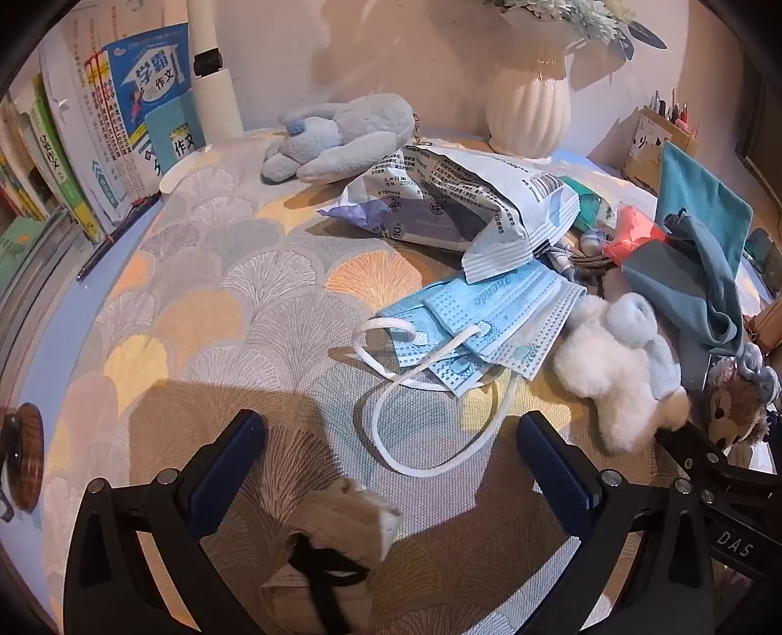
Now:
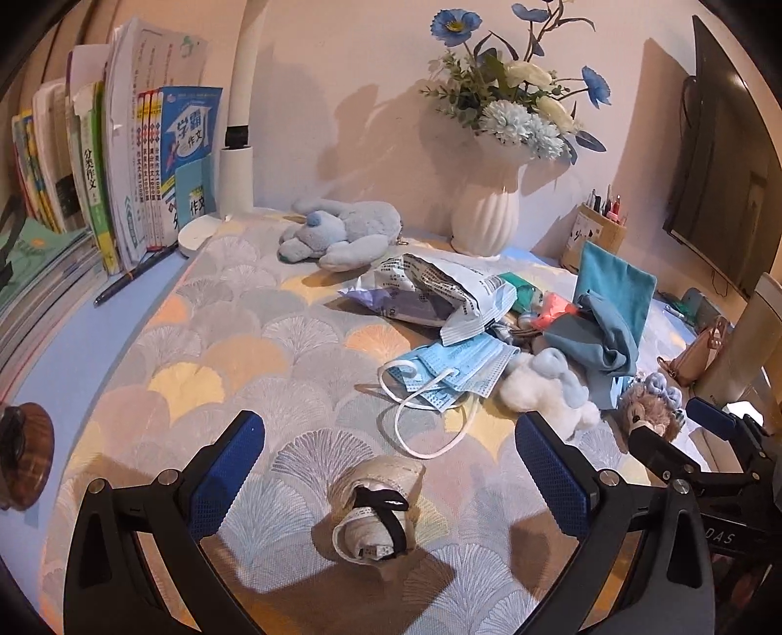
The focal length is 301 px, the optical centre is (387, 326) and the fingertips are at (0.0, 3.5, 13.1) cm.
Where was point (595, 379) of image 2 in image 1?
[690, 353]
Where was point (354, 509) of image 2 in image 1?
[287, 567]
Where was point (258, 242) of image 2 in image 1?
[237, 168]
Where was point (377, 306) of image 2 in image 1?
[374, 225]
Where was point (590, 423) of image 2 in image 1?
[675, 423]
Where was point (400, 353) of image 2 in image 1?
[404, 294]
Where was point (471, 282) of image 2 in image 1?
[509, 182]
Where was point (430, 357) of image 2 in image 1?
[445, 303]
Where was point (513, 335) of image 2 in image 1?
[575, 265]
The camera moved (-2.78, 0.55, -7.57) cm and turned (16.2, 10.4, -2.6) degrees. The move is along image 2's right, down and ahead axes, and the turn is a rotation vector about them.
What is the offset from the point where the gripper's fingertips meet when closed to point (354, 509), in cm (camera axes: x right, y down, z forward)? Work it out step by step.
In image 1: (287, 567)
Lens distortion: too large to triangulate
Estimated depth: about 11.1 cm
Right of the camera: about -1.4 cm
Down from the camera: about 7.9 cm
From the fingertips = (right, down, depth) - fingertips = (-1.4, 7.9, 11.1) - (0.0, 3.5, 13.1) = (-1.4, 4.4, -2.0) cm
Between the fingers? no
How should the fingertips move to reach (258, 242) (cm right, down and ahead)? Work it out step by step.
In image 1: (237, 168)
Lens distortion: too large to triangulate
Estimated depth: about 29.4 cm
Right of the camera: about -13.9 cm
Down from the camera: about -9.0 cm
From the fingertips = (right, down, depth) - fingertips = (-13.9, -9.0, 29.4) - (0.0, 3.5, 13.1) = (-13.9, -12.5, 16.3) cm
Between the fingers? no
